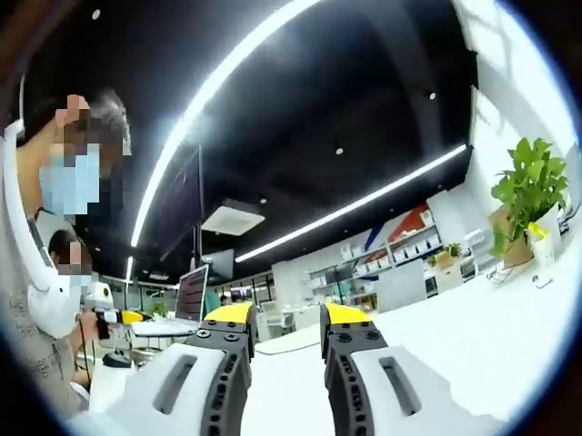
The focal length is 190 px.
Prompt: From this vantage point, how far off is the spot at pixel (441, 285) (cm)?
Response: About 184.5 cm.

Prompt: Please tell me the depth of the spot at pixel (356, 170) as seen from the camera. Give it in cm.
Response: That's 293.5 cm.

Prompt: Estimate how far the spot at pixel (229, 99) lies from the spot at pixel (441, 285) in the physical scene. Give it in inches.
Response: That's roughly 134.6 in.

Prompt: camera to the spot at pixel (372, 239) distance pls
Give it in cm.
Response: 515.5 cm from the camera.

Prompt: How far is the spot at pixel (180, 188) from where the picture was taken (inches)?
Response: 30.3 in.

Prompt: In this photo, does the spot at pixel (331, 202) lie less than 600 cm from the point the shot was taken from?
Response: Yes.

